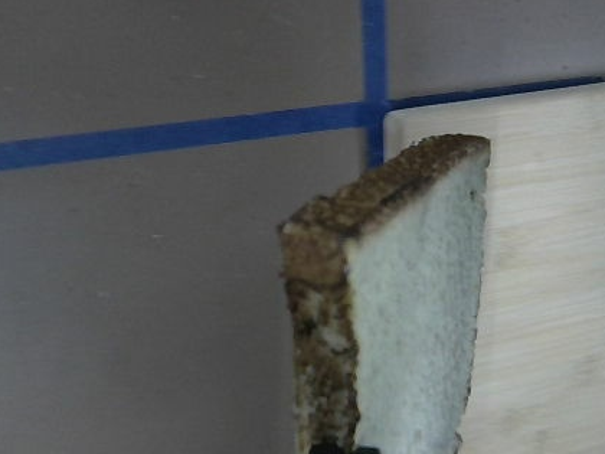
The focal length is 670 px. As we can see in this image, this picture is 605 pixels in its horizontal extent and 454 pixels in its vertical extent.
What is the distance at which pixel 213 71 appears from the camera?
25.2cm

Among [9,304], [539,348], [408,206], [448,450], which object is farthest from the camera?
[539,348]

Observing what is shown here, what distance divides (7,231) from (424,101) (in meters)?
0.17

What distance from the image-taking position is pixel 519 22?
278mm

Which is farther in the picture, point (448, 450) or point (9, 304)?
point (9, 304)

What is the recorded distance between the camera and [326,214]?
147 mm

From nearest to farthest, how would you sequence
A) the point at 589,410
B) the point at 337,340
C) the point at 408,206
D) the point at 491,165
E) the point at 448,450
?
the point at 337,340 → the point at 408,206 → the point at 448,450 → the point at 491,165 → the point at 589,410

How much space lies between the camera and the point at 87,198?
254 mm

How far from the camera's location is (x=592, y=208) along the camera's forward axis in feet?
0.98

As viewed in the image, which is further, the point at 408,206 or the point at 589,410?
the point at 589,410

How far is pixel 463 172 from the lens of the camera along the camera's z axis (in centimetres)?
20.1

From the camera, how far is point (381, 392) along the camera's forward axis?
16.3cm

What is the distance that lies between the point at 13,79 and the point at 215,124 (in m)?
0.07

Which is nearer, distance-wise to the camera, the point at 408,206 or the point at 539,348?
the point at 408,206

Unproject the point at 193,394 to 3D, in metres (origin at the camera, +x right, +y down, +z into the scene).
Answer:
(-0.048, 0.074, 0.293)

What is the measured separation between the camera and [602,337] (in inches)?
12.68

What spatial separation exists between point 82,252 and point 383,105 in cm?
13.3

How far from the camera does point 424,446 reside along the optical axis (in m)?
0.20

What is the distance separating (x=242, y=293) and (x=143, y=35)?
110mm

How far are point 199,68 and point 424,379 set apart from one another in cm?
13.8

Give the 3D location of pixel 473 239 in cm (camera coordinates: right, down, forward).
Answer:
(5.7, 0.4, 22.3)

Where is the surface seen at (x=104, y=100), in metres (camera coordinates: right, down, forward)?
(-0.072, -0.046, 0.244)

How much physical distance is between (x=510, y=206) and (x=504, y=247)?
0.02 metres
